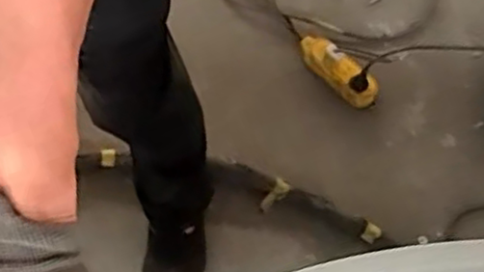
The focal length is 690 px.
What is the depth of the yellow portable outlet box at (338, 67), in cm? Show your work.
Edge pixels: (302, 37), (375, 102)
True span ≈ 18.0 cm
Apparent span = sqrt((375 - 302)^2 + (102 - 37)^2) = 98 px
Depth = focal length * true span / apparent span = 690 * 18.0 / 98 = 126.7 cm
